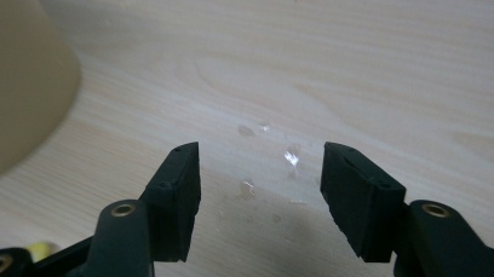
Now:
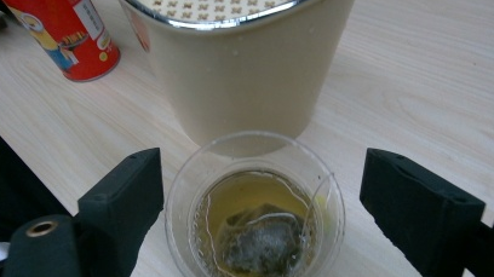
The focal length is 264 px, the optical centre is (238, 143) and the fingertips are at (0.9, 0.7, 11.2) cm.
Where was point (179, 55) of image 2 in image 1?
out of view
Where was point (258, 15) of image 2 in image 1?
out of view
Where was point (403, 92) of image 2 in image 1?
[205, 51]
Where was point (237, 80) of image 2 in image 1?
out of view
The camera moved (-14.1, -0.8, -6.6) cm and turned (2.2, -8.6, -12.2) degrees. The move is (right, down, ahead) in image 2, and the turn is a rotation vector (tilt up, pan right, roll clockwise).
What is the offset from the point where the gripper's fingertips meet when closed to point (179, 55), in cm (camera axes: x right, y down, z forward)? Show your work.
Match in image 1: out of view, so can't triangulate
Depth ≈ 13.7 cm
Right of the camera = (x − centre x) × depth ÷ focal length = (179 − 238) × 13.7 ÷ 264 = -3.1 cm
Down from the camera = (y − centre y) × depth ÷ focal length = (55 − 143) × 13.7 ÷ 264 = -4.6 cm
Offset = (right, down, depth) − fingertips = (-3.1, -4.6, 13.7) − (0.9, 0.7, 11.2) = (-4.0, -5.3, 2.5) cm
Between the fingers? no
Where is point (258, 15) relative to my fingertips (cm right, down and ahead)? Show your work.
Match in image 1: out of view, so can't triangulate
Depth ≈ 11.4 cm
Right of the camera = (x − centre x) × depth ÷ focal length = (258 − 238) × 11.4 ÷ 264 = 0.9 cm
Down from the camera = (y − centre y) × depth ÷ focal length = (15 − 143) × 11.4 ÷ 264 = -5.5 cm
Offset = (right, down, depth) − fingertips = (0.9, -5.5, 11.4) − (0.9, 0.7, 11.2) = (0.0, -6.2, 0.2) cm
Between the fingers? no
